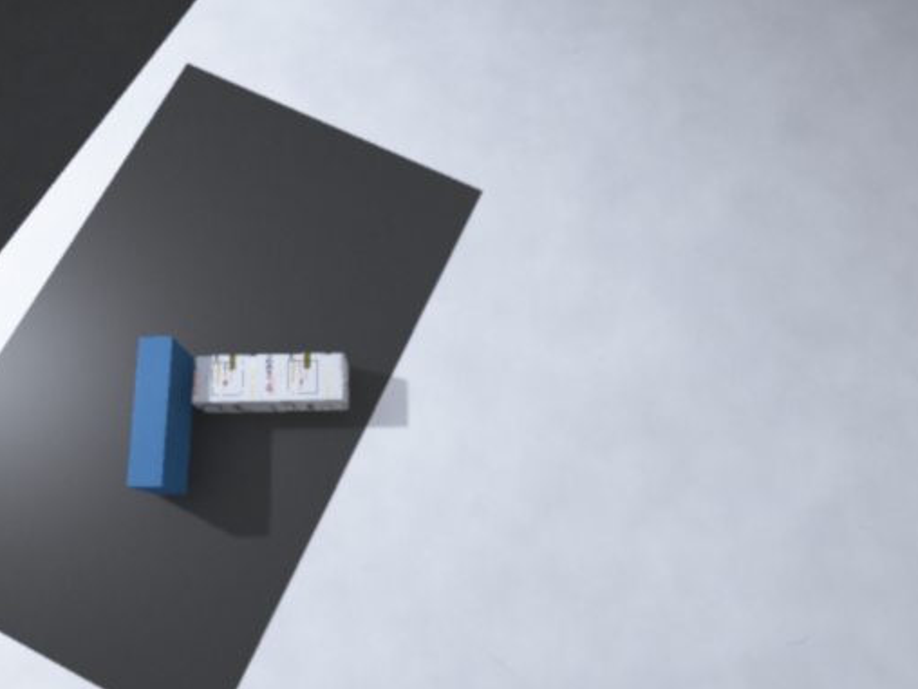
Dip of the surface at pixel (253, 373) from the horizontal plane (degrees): 0
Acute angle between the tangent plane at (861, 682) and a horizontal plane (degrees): 0
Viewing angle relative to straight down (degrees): 15
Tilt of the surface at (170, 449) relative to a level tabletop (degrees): 88
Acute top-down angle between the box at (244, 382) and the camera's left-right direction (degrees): 2
